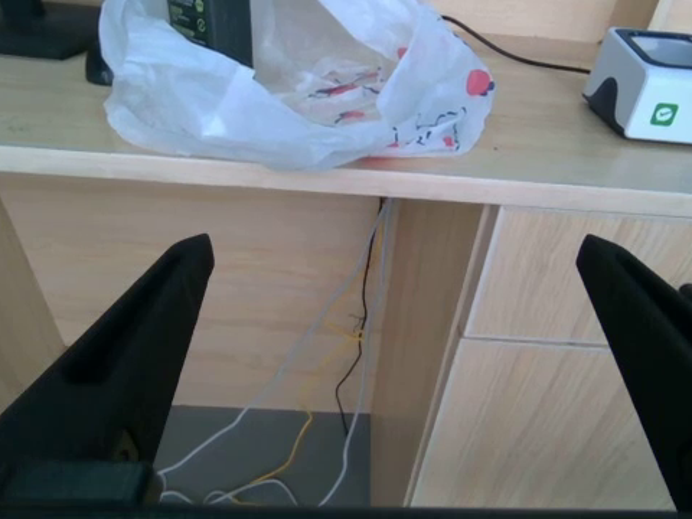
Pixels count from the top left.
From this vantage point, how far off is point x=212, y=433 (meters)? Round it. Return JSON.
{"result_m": 1.07}
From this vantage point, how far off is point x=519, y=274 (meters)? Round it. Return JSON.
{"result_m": 0.36}
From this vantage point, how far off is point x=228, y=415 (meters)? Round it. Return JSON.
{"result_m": 1.10}
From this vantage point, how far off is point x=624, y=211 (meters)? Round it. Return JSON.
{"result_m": 0.32}
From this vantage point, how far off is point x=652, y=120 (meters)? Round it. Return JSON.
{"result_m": 0.38}
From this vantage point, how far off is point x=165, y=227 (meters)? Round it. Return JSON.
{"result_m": 0.83}
